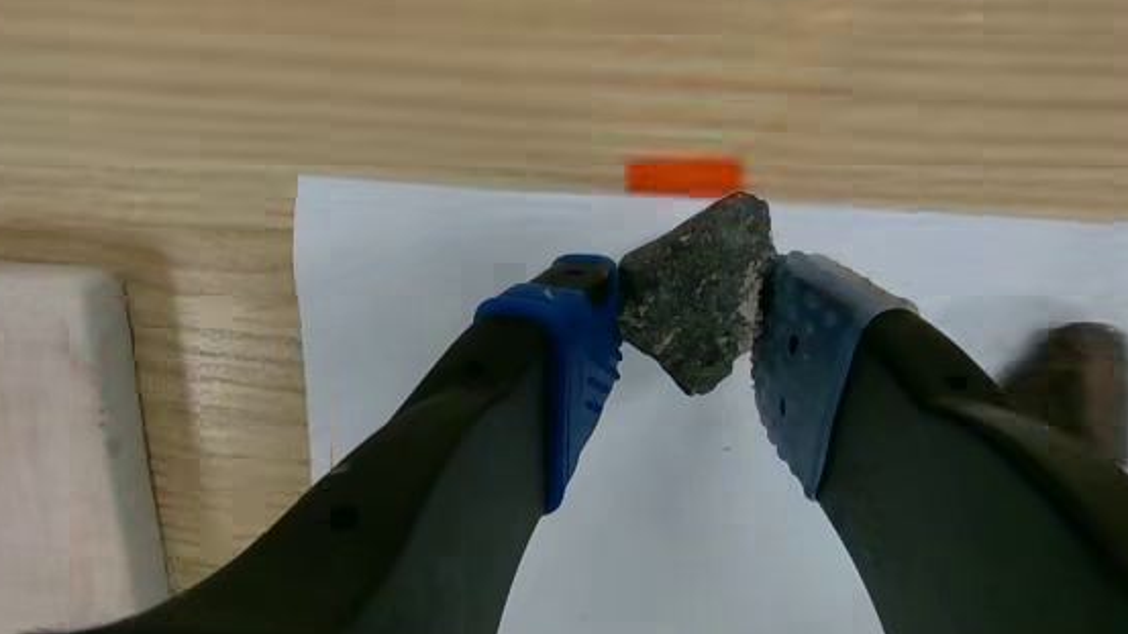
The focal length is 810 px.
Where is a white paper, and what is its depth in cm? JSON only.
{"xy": [610, 592], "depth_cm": 16.1}
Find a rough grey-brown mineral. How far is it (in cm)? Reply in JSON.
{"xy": [696, 294], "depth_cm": 13.4}
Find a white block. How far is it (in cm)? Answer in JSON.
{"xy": [31, 445], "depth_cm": 14.4}
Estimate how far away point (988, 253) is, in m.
0.137
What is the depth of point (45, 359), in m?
0.140
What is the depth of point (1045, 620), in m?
0.075
